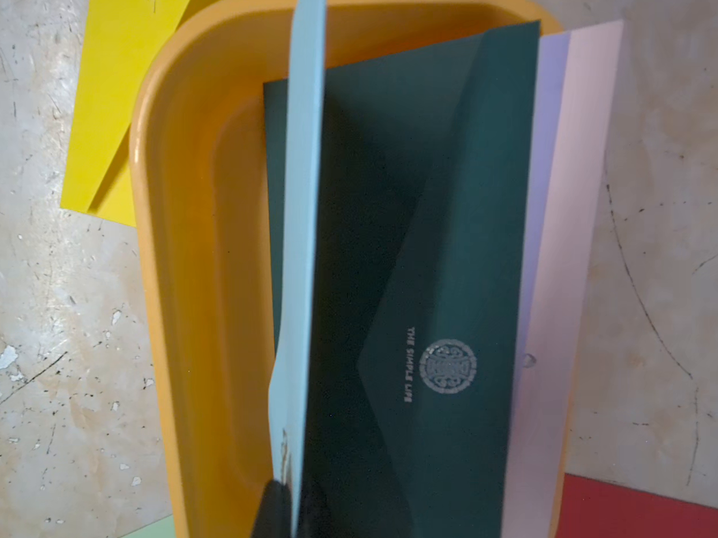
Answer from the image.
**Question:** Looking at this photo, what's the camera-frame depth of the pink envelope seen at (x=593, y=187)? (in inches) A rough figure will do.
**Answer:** ~6 in

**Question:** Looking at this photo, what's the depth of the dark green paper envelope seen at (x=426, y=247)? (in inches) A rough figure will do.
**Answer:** ~6 in

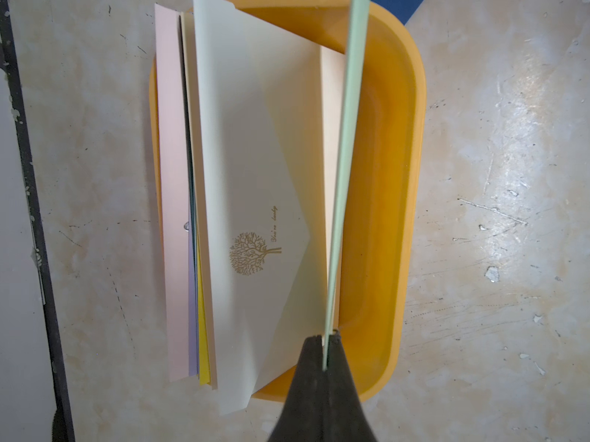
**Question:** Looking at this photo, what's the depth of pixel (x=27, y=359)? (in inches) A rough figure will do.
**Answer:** ~13 in

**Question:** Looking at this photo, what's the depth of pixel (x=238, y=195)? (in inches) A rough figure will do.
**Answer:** ~5 in

